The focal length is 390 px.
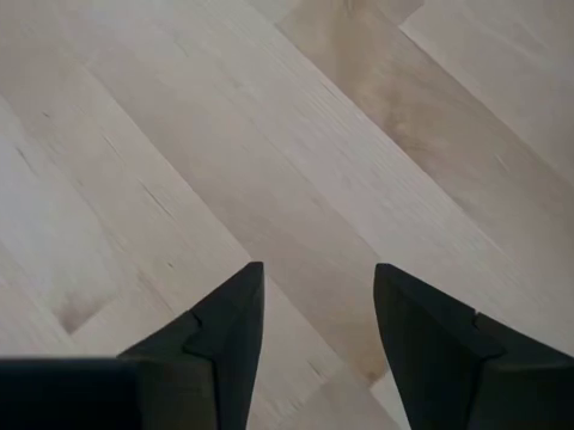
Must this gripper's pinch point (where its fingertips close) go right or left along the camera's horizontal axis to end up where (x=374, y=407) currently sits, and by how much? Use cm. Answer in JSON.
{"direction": "right", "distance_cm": 3.0}

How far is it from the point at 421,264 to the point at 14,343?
8.10 inches

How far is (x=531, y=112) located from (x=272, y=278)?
0.511 ft

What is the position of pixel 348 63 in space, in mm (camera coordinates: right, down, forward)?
(33, -81, 207)

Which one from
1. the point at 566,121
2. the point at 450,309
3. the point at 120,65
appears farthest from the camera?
the point at 120,65

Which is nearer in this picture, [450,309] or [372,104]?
[450,309]

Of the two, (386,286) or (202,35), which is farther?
(202,35)

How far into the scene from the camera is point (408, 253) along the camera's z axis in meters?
0.19

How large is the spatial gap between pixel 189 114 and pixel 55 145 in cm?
7.6

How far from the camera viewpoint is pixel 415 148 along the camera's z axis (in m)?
0.20

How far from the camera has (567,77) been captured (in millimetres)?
197

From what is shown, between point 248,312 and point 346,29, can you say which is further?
point 346,29

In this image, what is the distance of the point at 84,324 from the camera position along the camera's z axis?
19.3cm

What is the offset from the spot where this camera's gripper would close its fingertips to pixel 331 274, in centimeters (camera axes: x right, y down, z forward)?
(1.1, 1.1, 8.0)

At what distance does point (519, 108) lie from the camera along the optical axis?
196 millimetres

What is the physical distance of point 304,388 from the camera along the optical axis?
18.1 cm

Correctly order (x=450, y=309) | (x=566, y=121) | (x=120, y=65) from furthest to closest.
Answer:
(x=120, y=65) → (x=566, y=121) → (x=450, y=309)

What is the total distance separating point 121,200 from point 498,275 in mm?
191

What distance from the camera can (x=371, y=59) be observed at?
8.13 inches

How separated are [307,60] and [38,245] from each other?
6.80 inches

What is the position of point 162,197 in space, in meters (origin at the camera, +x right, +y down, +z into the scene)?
(-0.065, -0.009, 0.201)

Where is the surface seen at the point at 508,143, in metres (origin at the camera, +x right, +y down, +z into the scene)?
(0.111, -0.036, 0.194)

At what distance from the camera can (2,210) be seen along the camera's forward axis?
0.21 meters

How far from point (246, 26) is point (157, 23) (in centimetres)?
5.2

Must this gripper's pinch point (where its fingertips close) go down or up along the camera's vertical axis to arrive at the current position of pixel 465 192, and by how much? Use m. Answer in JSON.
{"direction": "up", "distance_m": 0.029}

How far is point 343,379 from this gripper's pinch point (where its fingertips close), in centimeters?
9.3

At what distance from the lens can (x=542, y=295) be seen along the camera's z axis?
180 millimetres
